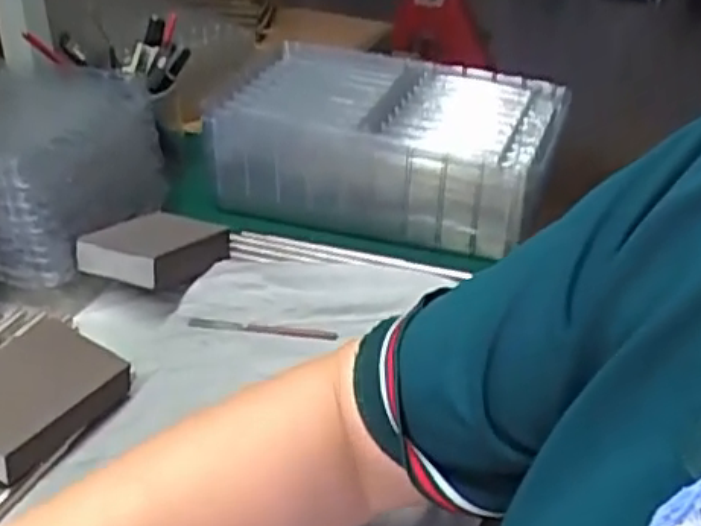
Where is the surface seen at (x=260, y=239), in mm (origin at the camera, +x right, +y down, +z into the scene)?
(-72, -19, 689)

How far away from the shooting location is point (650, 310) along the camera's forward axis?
0.808 ft

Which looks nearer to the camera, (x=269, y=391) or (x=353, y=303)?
(x=269, y=391)

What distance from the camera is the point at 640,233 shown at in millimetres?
255

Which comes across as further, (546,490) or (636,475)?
(546,490)

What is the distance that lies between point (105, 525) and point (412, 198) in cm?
39.8

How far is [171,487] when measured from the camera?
34.1 cm

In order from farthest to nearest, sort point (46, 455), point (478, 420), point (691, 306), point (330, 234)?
point (330, 234), point (46, 455), point (478, 420), point (691, 306)

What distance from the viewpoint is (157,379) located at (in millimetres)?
563

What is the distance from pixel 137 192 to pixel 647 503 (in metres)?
0.554

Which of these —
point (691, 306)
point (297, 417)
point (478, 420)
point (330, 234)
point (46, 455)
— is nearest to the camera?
point (691, 306)

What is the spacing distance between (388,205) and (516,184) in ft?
0.381

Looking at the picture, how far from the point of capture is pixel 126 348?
589 mm

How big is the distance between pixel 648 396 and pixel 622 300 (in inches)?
1.25

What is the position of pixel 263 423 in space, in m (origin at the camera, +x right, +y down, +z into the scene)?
(-0.037, 0.068, 0.363)

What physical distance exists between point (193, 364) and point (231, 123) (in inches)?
8.68

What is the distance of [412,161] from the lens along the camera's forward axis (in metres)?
0.642

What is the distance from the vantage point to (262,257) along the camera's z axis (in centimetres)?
66.3

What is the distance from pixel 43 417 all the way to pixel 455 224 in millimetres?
328

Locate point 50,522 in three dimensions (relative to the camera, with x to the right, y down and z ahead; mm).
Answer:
(-111, 97, 319)

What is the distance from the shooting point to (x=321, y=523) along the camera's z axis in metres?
0.373

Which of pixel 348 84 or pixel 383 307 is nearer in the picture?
pixel 383 307

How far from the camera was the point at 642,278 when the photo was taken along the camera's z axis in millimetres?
253
